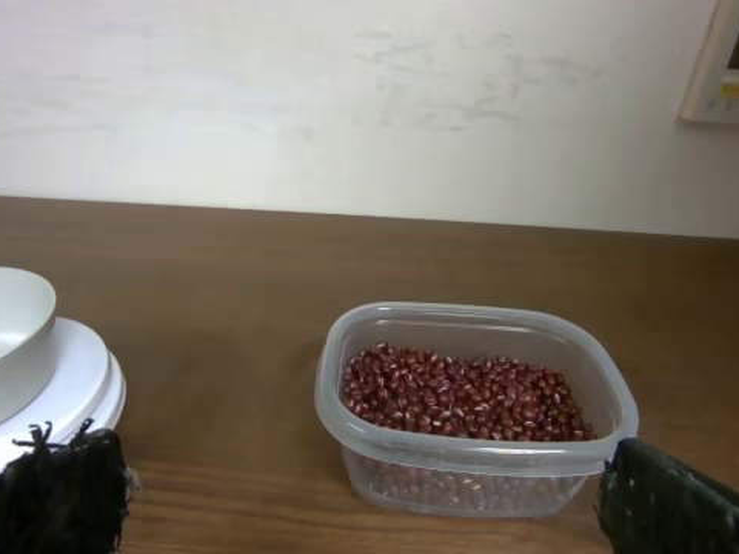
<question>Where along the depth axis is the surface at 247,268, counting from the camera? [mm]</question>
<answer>499 millimetres</answer>
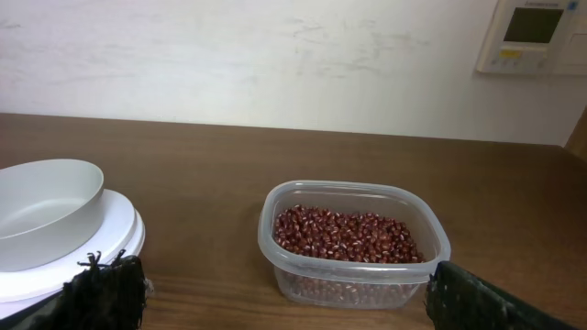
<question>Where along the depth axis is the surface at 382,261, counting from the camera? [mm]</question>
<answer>262 millimetres</answer>
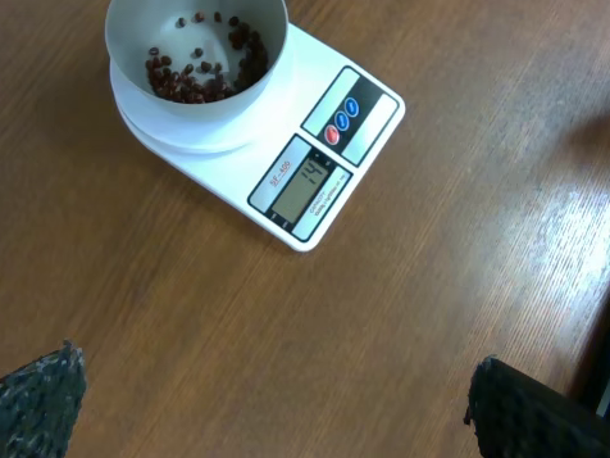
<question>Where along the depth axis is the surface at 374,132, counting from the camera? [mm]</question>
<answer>335 millimetres</answer>
